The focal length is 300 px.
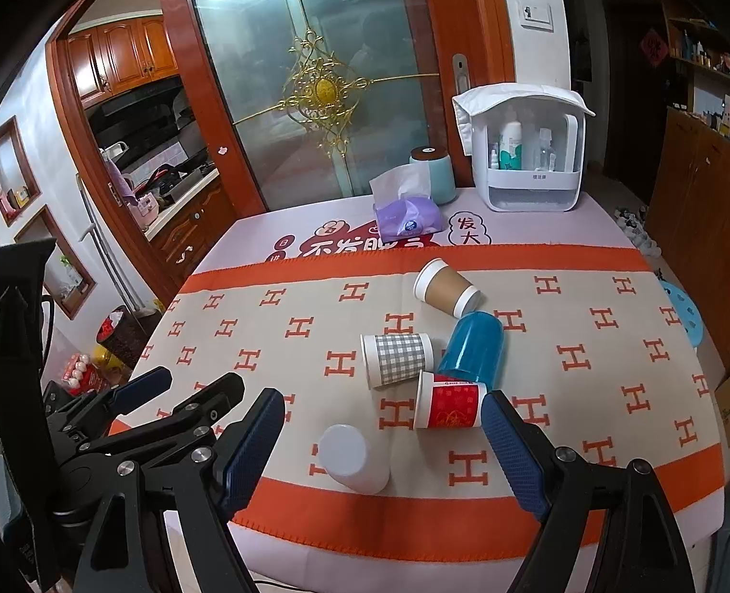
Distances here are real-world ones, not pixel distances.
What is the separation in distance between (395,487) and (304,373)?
0.23 metres

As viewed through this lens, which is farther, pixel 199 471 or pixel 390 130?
pixel 390 130

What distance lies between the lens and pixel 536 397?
0.33 metres

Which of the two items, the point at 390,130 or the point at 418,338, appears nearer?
the point at 418,338

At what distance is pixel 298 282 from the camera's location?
0.62 meters

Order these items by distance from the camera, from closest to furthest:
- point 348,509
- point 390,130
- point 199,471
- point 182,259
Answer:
point 199,471
point 348,509
point 390,130
point 182,259

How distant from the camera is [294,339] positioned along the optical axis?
503mm

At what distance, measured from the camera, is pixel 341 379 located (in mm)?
425

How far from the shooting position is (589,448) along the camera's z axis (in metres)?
0.25

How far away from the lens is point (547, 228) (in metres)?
0.58

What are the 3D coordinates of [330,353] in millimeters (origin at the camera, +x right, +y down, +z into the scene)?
(-55, 91, 464)

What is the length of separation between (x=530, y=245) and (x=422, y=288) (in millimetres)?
288

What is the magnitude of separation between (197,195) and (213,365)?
166.5 centimetres

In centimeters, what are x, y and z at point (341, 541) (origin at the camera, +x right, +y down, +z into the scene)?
(-3.3, 28.5, 25.4)

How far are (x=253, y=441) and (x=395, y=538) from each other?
0.28 metres

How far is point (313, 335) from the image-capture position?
1.637 ft

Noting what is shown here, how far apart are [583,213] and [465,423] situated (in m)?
0.66

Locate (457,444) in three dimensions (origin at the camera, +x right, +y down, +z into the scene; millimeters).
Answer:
(112, 181, 316)

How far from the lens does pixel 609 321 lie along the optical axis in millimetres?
370

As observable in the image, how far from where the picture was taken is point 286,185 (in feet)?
3.01

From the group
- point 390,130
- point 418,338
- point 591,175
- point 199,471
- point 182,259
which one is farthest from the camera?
point 591,175

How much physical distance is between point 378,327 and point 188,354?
414 mm

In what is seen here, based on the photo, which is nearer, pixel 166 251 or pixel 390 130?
pixel 390 130
